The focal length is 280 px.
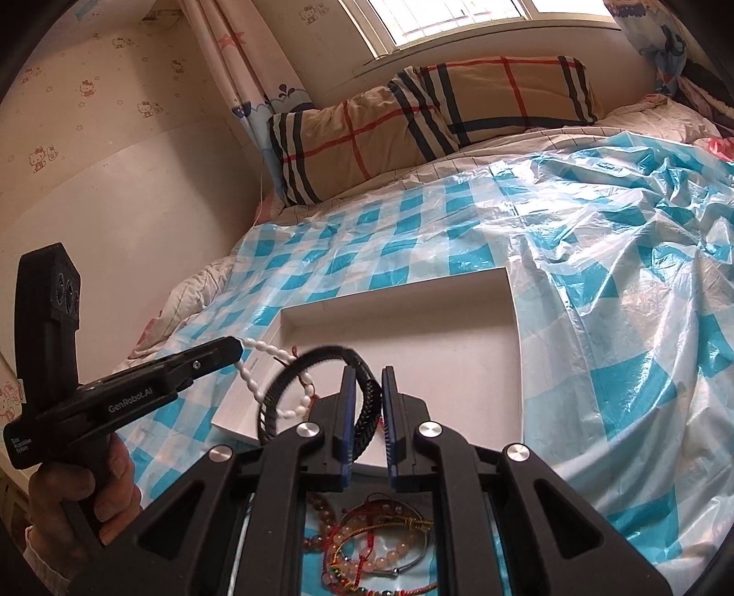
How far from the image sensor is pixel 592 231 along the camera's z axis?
23.7cm

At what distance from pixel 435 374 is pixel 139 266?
955mm

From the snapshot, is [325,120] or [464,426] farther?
[325,120]

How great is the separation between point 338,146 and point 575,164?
0.715m

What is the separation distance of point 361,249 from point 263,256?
0.389 metres

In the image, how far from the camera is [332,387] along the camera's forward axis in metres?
0.263

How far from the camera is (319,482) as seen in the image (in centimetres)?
6.8

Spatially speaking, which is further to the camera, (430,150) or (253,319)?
(430,150)

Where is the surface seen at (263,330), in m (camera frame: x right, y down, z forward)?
(-0.173, 0.038, 0.439)

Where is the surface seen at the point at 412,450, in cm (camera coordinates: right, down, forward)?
(1.3, 4.3, 7.6)

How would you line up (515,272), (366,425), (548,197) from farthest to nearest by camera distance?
1. (548,197)
2. (515,272)
3. (366,425)

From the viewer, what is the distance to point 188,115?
0.852 meters

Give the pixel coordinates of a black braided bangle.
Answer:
(367,404)

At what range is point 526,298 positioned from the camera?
23.4 centimetres

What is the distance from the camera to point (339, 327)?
1.108 ft

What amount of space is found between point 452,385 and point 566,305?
116mm

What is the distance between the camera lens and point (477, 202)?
462mm

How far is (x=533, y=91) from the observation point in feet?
1.857
